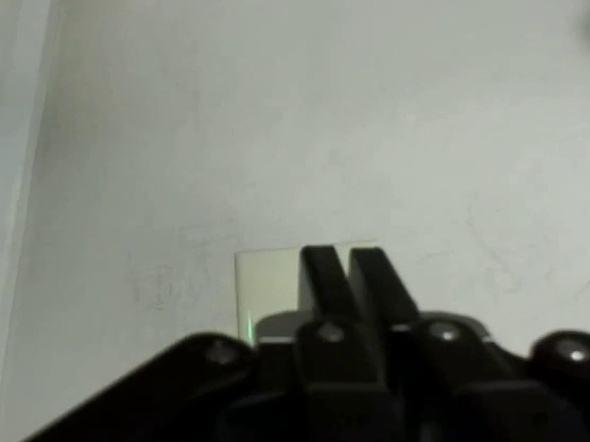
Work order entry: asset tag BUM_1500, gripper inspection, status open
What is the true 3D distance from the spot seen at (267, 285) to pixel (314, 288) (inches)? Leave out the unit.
10.2
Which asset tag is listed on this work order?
BUM_1500
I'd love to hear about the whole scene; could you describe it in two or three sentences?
A plain, pale grey-white surface with faint scuffs and scratches fills most of the view, with a lighter strip running along the left edge. At the bottom, a blurry black gripper with visible screws partly hides a flat, cream-coloured rectangle that has a small green streak of light near its left side. There is also a dark smudge at the upper right edge.
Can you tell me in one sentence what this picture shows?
A black gripper is held in front of a pale, scuffed surface, partly covering a flat, cream-coloured rectangular piece.
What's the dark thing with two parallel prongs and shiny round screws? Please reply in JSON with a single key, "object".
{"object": "robot gripper"}
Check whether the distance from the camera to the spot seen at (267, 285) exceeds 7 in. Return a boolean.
true
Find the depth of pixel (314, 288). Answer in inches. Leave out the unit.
5.9
